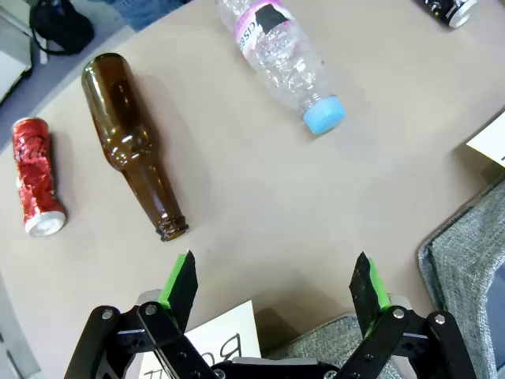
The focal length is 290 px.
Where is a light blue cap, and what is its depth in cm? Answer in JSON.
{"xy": [325, 117], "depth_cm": 20.6}
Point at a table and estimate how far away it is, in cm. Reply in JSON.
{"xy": [260, 206], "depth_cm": 24.6}
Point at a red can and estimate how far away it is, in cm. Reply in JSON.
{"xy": [35, 175], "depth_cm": 24.9}
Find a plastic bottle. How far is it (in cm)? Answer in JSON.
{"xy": [281, 59], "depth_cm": 20.9}
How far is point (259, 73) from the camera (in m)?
0.225
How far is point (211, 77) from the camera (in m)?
0.265
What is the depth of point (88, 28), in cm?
117.3
